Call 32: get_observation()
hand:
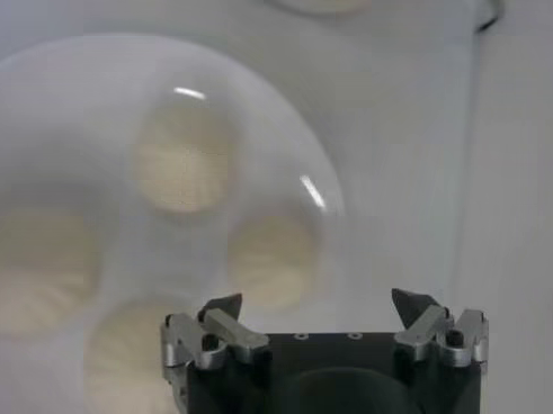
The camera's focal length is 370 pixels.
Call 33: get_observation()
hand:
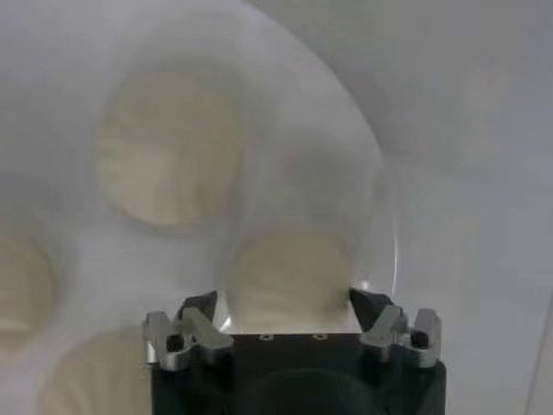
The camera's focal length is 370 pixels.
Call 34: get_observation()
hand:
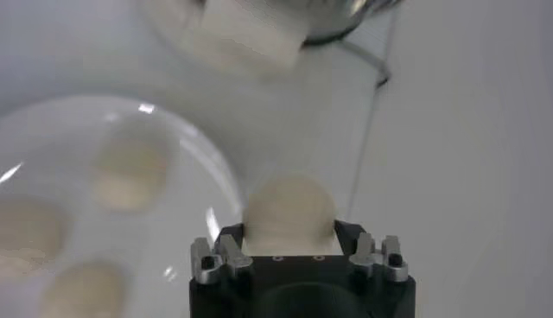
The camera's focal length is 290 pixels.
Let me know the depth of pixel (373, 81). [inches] 20.8 inches.
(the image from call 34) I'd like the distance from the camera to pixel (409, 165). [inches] 16.9 inches.
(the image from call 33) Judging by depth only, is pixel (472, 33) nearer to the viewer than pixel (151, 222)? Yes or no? No.
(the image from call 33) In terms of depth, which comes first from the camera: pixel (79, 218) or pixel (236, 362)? Pixel (236, 362).
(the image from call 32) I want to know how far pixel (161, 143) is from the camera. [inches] 11.5 inches.
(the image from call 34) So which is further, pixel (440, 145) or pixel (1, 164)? Pixel (440, 145).
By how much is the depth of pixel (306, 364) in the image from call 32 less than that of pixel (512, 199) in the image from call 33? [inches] 6.4 inches.
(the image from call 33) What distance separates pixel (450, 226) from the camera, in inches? 11.4 inches.
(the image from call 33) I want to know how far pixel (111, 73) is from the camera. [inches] 7.6 inches.
